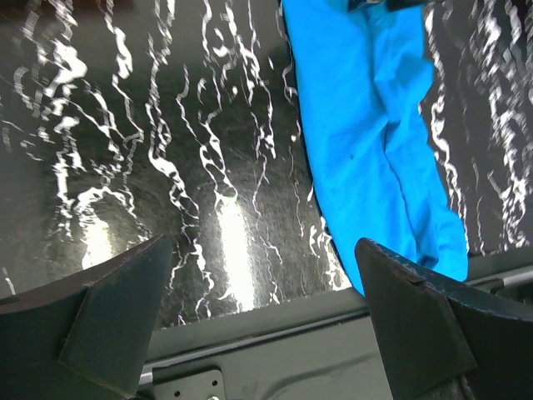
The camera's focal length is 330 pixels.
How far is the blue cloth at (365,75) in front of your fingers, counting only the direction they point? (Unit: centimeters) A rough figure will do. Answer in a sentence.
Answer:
The remaining forward travel before the fingers are even with the blue cloth at (365,75) is 33 cm.
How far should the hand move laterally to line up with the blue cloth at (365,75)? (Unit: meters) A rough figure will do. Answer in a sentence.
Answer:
Lining my fingers up with the blue cloth at (365,75) takes a sideways move of 0.13 m right.
